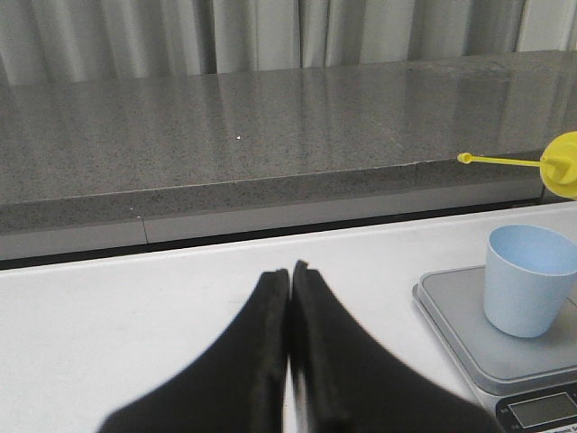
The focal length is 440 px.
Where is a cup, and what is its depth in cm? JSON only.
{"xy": [532, 261], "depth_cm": 41.3}
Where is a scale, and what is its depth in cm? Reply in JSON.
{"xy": [521, 379], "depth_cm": 37.0}
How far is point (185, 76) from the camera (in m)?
1.11
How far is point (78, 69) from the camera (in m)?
1.07
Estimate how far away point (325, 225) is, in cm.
64.0
